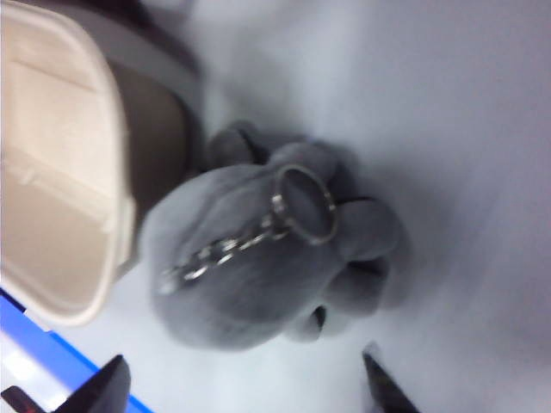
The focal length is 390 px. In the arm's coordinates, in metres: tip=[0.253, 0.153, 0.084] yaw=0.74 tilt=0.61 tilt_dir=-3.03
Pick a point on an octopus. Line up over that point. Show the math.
Octopus: pixel (250, 275)
Spot straight below the gripper: (271, 334)
Gap right in the image ≈ -0.003 m
Gap up in the image ≈ 0.018 m
Image right, in the arm's axes = (cos(yaw), sin(yaw)) = (cos(0.74), sin(0.74)) = (0.738, 0.674)
Image up, in the arm's axes = (-sin(yaw), cos(yaw)) = (-0.674, 0.738)
Move = gap right · image right + gap up · image up = -0.003 · (0.738, 0.674) + 0.018 · (-0.674, 0.738) = (-0.014, 0.011) m
Goal = tip + move = (0.253, 0.153) + (-0.014, 0.011) = (0.239, 0.164) m
Distance to move = √((-0.014)² + 0.011²) = 0.018 m
Lined up already (within 0.02 m)? 0.018 < 0.02, so yes
